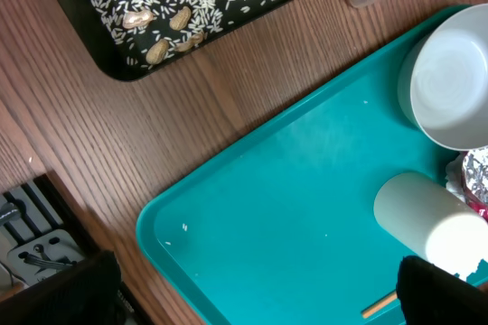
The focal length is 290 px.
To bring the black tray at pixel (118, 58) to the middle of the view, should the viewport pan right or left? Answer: left
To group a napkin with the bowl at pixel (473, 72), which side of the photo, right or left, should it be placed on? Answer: right
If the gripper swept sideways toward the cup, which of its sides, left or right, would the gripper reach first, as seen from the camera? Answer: left
